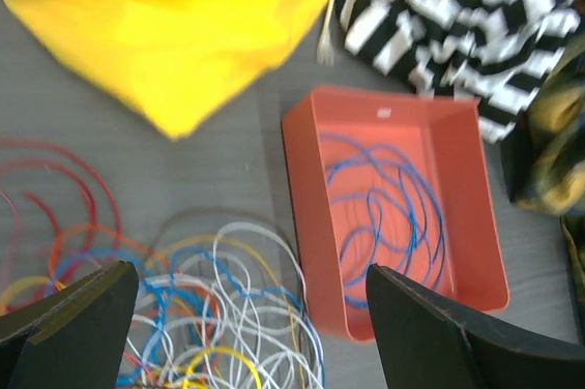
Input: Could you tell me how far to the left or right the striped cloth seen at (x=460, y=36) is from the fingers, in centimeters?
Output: 19.0 cm to the right
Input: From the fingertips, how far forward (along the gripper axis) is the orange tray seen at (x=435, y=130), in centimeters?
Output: 26.8 cm
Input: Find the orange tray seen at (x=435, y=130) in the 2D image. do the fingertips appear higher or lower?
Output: lower
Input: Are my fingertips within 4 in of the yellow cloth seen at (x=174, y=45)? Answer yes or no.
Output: no
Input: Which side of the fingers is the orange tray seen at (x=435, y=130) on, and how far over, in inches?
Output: 7.5 in to the right
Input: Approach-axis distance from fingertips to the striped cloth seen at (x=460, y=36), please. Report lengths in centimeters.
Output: 28.7 cm
